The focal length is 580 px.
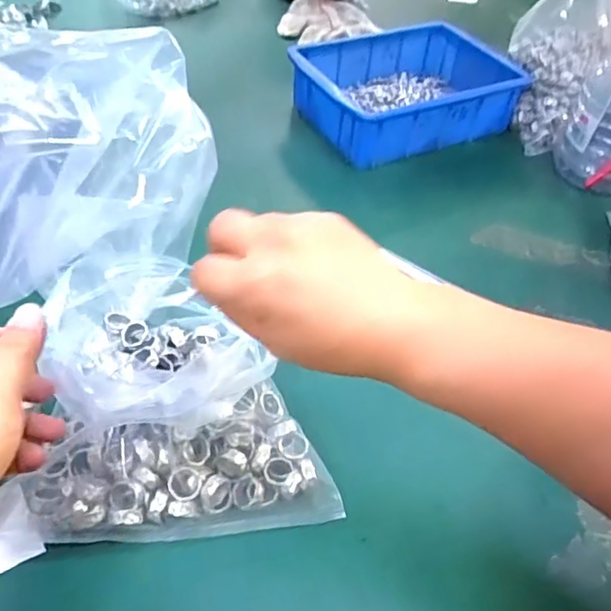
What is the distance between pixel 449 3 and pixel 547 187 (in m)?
0.512

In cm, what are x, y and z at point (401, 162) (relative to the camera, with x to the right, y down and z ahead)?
(10.7, -16.0, 64.9)

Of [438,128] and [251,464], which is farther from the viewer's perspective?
[438,128]

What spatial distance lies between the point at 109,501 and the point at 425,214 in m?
0.409

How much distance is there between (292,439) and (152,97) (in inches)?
9.91

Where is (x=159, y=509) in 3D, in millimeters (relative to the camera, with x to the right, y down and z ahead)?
(-88, 123, 351)

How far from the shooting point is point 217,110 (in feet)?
2.311

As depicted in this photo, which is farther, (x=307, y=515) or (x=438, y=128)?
(x=438, y=128)

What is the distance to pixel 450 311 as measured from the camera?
0.267m

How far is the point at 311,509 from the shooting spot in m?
0.377

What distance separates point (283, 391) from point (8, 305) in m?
0.219

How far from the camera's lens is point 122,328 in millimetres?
412

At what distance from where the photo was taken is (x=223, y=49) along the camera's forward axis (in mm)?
819

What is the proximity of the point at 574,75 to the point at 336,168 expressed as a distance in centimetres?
29.0

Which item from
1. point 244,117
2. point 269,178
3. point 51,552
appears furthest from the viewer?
point 244,117

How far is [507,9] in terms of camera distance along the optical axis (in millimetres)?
990

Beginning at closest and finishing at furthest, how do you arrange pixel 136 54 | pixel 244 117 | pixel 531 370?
pixel 531 370 < pixel 136 54 < pixel 244 117

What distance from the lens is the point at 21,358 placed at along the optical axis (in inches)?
10.94

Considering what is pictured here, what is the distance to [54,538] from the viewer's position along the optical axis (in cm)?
34.1

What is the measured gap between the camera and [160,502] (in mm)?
352

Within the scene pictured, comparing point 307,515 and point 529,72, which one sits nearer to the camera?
point 307,515

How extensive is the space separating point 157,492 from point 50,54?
11.43 inches

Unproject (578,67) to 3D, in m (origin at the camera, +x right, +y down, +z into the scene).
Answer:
(0.309, -0.269, 0.656)
